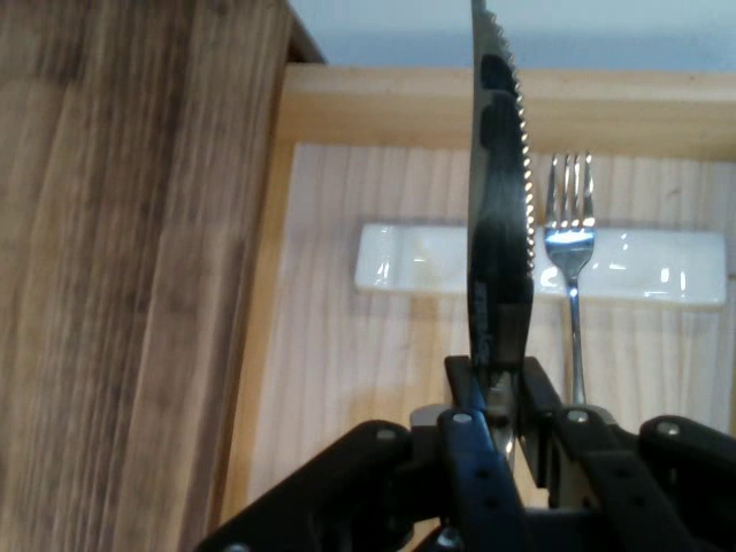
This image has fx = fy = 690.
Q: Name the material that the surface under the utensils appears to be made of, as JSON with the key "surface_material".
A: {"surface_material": "wood"}
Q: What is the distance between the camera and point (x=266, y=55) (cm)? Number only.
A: 37.0
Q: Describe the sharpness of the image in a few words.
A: Slightly soft and grainy
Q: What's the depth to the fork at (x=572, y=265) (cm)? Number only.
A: 40.3
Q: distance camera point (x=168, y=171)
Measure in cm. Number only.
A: 37.2
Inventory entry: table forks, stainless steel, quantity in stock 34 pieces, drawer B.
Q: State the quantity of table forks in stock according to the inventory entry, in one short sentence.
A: The inventory entry lists 34 pieces in stock.
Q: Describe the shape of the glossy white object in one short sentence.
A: It is a long, narrow rectangle with rounded corners.
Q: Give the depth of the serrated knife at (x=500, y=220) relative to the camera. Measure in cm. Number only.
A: 15.4
